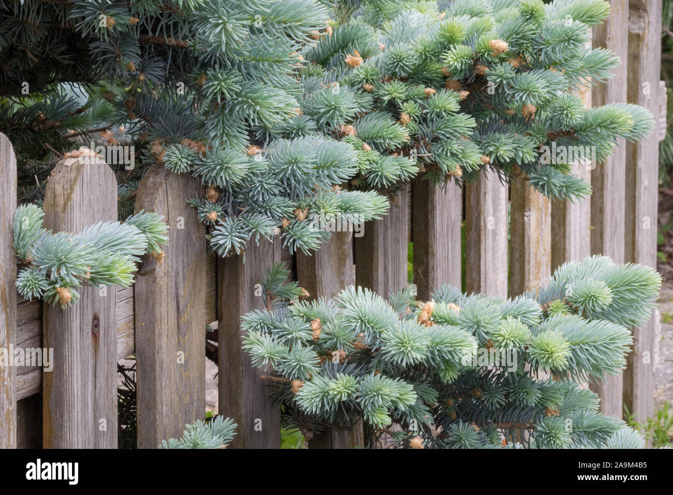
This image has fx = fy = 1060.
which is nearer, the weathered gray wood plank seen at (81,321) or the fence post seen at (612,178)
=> The nearer one is the weathered gray wood plank.
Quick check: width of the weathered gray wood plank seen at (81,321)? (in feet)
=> 0.3 ft
